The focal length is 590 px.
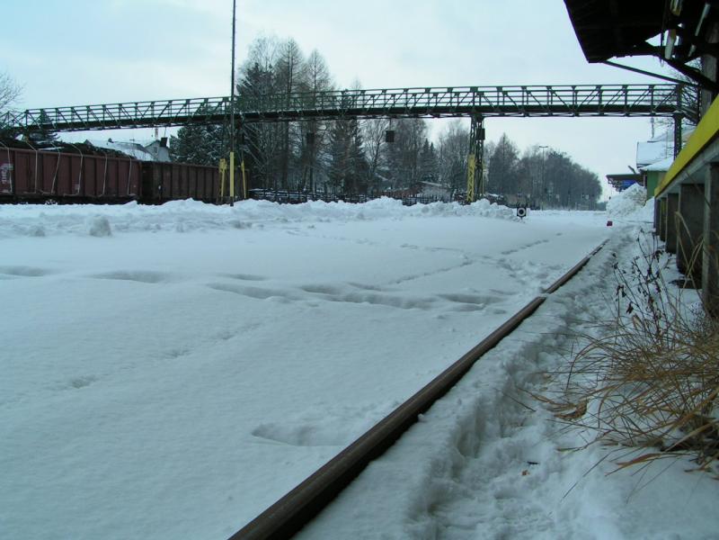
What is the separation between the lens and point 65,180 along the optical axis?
81.8 ft

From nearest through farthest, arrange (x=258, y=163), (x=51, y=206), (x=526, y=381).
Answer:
(x=526, y=381) < (x=51, y=206) < (x=258, y=163)

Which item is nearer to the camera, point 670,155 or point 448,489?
point 448,489

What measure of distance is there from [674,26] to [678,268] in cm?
412

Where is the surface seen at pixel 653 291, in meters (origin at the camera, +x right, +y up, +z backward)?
(3.86, -0.28, -7.72)

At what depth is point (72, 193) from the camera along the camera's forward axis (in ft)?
82.9

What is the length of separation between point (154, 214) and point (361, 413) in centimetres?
1359

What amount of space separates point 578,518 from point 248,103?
140 ft

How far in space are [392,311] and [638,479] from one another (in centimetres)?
359

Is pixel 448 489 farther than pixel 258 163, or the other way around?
pixel 258 163

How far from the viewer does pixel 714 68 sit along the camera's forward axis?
12234mm

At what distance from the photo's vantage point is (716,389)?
252cm

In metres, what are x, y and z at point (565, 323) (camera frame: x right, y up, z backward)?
(2.05, -0.53, -5.84)

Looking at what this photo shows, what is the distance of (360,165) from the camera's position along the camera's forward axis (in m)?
73.4

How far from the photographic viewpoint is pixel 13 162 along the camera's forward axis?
2270 cm

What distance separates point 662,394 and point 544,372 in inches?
60.1

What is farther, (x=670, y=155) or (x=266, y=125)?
(x=266, y=125)

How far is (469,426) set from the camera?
3168 mm

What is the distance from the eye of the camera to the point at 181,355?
407cm

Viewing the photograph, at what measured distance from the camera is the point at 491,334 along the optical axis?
5105 millimetres

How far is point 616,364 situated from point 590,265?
8.26 metres

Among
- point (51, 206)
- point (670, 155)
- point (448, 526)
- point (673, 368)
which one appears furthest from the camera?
point (670, 155)

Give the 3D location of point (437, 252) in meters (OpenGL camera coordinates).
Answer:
(1.51, 0.34, -11.40)
